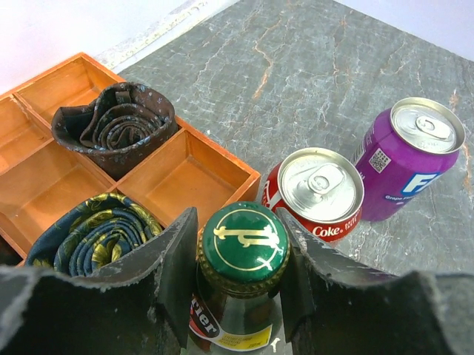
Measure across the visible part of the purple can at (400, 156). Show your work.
Actual span ≈ 6.4 cm
Endpoints: (373, 122), (425, 187)
Span in the image = sqrt((425 - 373)^2 + (187 - 122)^2) = 83 px
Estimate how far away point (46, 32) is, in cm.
30.4
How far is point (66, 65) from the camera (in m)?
0.321
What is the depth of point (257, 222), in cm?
9.4
